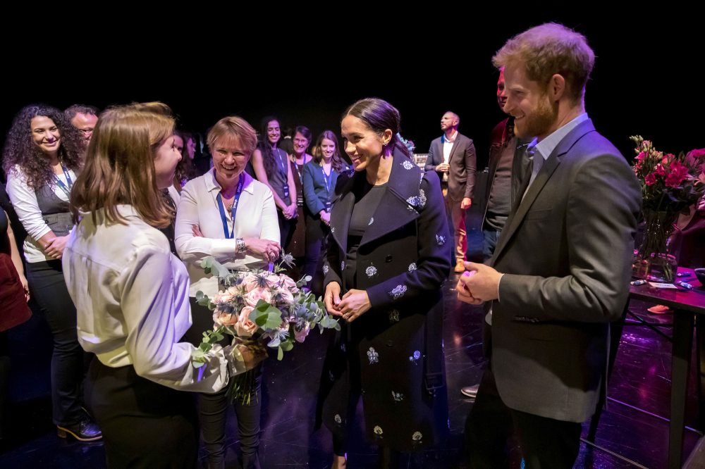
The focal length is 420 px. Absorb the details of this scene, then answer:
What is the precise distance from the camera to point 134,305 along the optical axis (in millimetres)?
1069

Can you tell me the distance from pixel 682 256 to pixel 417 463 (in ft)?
10.7

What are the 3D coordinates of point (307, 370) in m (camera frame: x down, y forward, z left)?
(1.05, 3.27, 0.35)

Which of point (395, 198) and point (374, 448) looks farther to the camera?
point (374, 448)

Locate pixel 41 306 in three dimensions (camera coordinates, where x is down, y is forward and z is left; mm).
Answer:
(412, 2408, 1772)

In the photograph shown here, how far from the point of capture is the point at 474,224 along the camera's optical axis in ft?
28.9

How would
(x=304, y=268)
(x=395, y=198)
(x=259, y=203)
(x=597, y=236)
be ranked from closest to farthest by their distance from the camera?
(x=597, y=236), (x=395, y=198), (x=259, y=203), (x=304, y=268)

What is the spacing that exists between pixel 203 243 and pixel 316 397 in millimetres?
1517

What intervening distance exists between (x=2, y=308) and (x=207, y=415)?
1301mm

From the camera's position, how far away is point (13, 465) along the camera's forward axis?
2262 millimetres

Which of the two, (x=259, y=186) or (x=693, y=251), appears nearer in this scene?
(x=259, y=186)

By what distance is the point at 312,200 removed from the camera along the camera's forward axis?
4.88m

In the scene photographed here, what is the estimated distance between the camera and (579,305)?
3.65 ft

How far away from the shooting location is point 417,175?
6.00 ft

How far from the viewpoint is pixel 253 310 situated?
132 centimetres

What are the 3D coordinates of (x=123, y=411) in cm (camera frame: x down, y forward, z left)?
(51, 121, 66)

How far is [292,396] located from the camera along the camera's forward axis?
9.62 ft

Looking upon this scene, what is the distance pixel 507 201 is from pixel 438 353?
1605 millimetres

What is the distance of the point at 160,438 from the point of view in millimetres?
1235

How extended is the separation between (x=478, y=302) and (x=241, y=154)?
4.35 ft

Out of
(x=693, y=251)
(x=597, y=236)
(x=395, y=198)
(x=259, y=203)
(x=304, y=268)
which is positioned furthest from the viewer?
(x=304, y=268)

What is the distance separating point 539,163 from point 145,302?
46.8 inches
